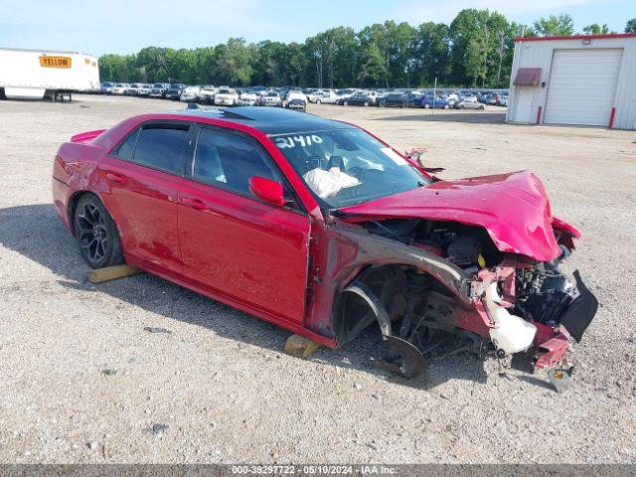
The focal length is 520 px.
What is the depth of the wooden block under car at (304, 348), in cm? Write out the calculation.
Edge pixels: (286, 339), (316, 350)
True span ≈ 22.2 cm
Span in pixels = √((316 − 286)² + (350 − 339)²) = 32 px
Depth = focal length × true span ÷ span in pixels = 520 × 22.2 ÷ 32 = 360.8 cm
